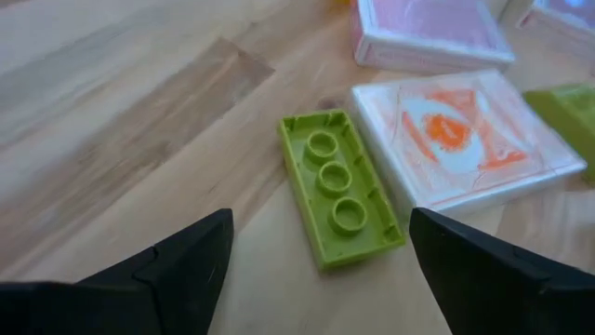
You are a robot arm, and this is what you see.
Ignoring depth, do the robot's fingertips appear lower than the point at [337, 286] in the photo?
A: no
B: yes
A
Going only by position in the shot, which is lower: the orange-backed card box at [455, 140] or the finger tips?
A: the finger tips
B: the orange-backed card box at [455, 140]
A
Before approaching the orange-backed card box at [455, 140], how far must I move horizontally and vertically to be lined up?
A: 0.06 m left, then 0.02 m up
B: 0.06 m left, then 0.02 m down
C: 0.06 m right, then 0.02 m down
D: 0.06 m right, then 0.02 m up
D
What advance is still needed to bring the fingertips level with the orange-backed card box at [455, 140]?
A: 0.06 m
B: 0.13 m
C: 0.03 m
C
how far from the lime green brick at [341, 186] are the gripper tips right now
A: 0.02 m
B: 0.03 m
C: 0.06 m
A
